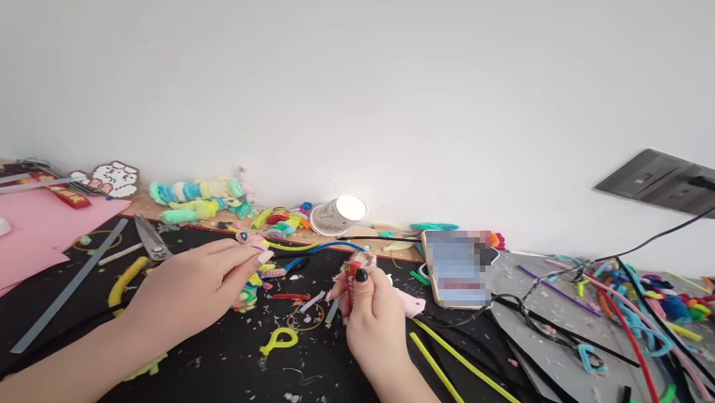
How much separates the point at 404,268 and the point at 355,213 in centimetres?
13.3

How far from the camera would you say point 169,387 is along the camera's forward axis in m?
0.22

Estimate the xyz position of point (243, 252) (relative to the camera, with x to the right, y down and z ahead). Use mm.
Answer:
(-98, 59, 251)

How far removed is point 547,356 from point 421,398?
22.7cm

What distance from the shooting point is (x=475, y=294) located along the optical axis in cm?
37.7

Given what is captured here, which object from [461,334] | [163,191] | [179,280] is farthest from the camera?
[163,191]

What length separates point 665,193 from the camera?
1.517ft

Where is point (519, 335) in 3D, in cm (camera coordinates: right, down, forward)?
(21.1, 23.1, 35.7)

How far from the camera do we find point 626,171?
1.420 feet

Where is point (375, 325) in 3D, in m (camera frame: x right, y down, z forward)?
(0.015, 0.140, 0.234)

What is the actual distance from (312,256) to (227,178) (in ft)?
0.61

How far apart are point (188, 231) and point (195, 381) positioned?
22.9cm

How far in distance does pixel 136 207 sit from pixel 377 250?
343mm

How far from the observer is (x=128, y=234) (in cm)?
34.5

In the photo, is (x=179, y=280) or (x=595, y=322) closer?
(x=179, y=280)

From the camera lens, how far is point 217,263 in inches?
9.01

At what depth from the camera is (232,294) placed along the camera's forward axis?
0.23 metres

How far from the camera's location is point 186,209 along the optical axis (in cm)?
38.2

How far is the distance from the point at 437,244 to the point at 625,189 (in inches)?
11.99

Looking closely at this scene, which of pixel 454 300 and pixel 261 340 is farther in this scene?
pixel 454 300

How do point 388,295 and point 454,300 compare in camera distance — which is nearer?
point 388,295

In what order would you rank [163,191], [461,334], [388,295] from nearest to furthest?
[388,295] < [461,334] < [163,191]

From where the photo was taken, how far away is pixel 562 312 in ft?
1.36
